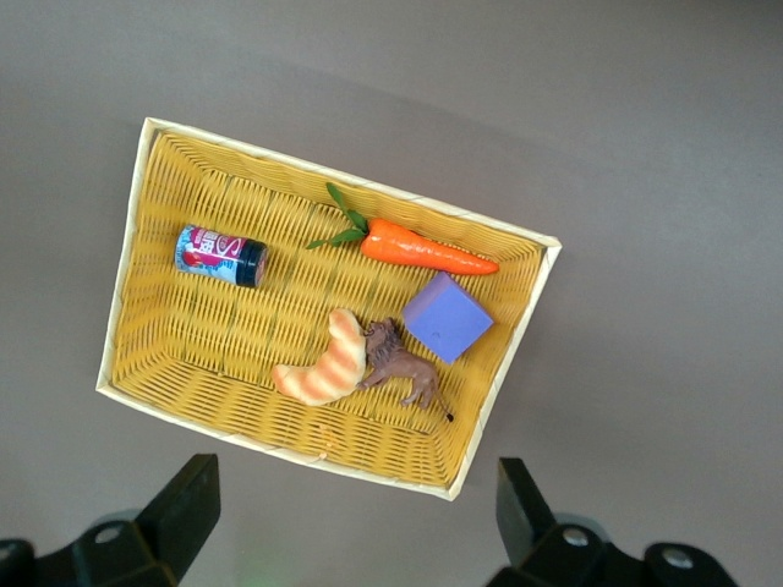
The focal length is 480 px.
Query: Which of the carrot at (387,241) or the bottle at (235,259) could be slid left, as the camera sees it, without getting any closer to the other?
Result: The bottle
Query: The left gripper takes the bottle at (235,259) and the right gripper takes the yellow basket at (193,341), both held across their width. Which gripper is closed further, right arm or left arm?
Result: Left arm
Query: After turning the printed photo 360 degrees, which side of the bottle at (235,259) is the carrot at (387,241) on, right or left?
Result: Right
Query: Is the strip of image to the left of the yellow basket at (193,341) narrower than the strip to its right?
Result: Yes
Query: Would recording the width of the bottle at (235,259) in place of the width of the yellow basket at (193,341) overestimate or underestimate the true width of the yellow basket at (193,341)?
Result: Underestimate
